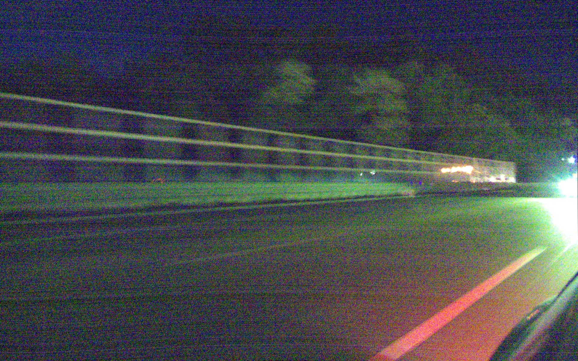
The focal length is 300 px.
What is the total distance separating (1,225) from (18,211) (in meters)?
1.77

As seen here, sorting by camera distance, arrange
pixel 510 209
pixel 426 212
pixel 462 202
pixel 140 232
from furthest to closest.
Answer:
pixel 462 202, pixel 510 209, pixel 426 212, pixel 140 232

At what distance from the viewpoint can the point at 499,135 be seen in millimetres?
49465

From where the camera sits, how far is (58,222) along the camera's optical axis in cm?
942

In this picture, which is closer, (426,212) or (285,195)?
(426,212)

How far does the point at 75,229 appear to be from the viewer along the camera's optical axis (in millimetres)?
8313

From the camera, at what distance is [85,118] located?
26.4m

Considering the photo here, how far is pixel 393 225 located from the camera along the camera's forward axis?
9.45 meters

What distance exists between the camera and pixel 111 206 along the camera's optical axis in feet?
39.3

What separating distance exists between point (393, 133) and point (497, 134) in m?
27.8

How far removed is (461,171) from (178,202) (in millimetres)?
32386

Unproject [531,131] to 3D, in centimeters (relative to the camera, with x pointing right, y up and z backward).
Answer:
(5769, 1032, -6992)

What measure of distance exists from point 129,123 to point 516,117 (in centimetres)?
8330

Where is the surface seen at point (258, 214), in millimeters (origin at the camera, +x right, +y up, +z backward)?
(-1046, -1431, -11834)

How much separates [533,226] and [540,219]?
2230mm

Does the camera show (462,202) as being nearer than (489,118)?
Yes

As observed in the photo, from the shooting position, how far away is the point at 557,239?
7404mm

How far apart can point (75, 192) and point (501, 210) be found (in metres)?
18.0

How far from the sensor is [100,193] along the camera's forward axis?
36.0 feet

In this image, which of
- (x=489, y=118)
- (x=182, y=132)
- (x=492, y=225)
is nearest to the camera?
(x=492, y=225)

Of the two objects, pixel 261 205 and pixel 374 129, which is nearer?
pixel 261 205

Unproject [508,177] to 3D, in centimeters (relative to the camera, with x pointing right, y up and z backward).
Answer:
(3188, -13, -4268)

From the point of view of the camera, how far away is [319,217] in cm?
1101
